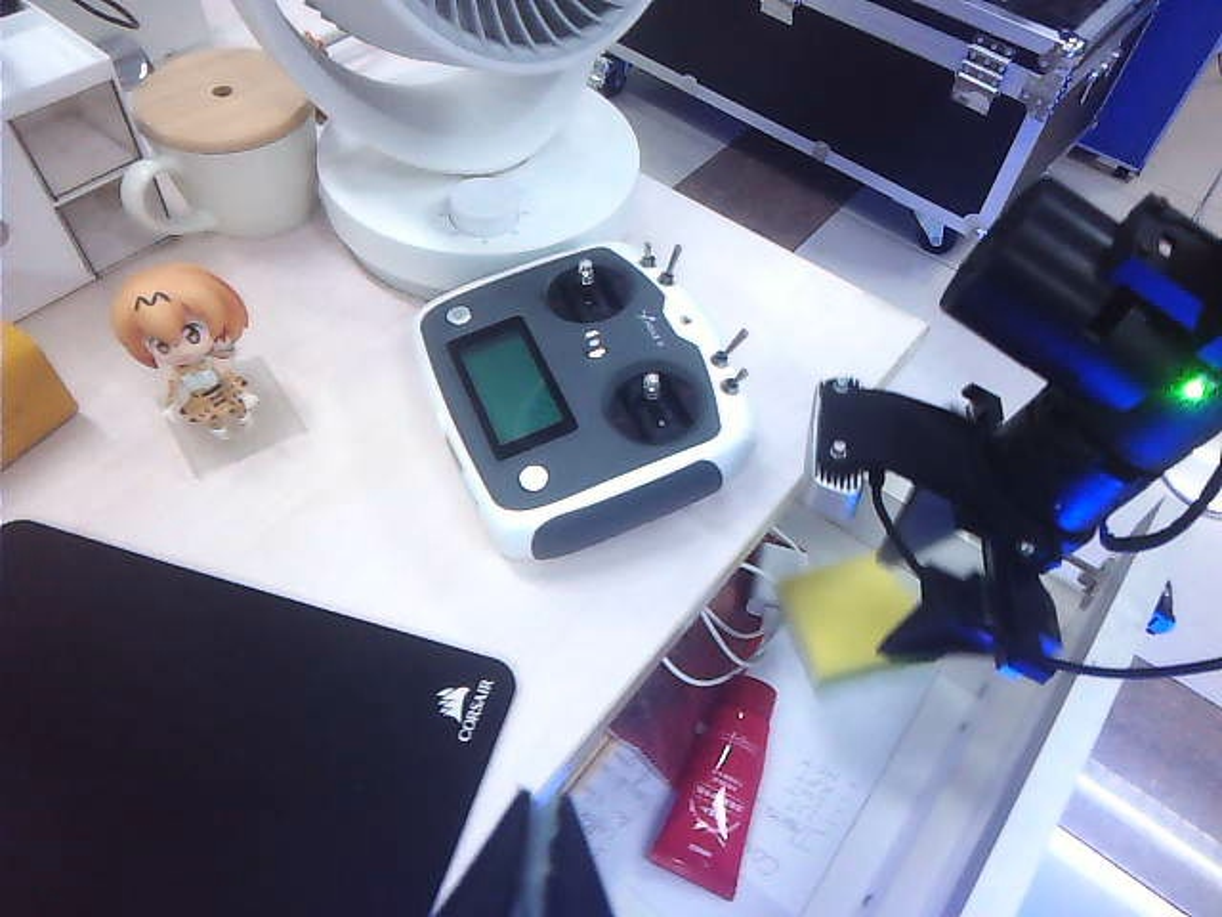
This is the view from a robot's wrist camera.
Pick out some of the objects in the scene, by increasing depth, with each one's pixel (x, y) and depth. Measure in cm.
- black mouse pad: [174, 740]; 37.4 cm
- anime figurine: [184, 321]; 40.9 cm
- yellow block: [35, 402]; 44.5 cm
- white desk organizer: [69, 138]; 48.0 cm
- red tube: [703, 835]; 50.5 cm
- white fan: [491, 151]; 53.2 cm
- white mug: [266, 190]; 53.9 cm
- black flight case: [948, 109]; 159.4 cm

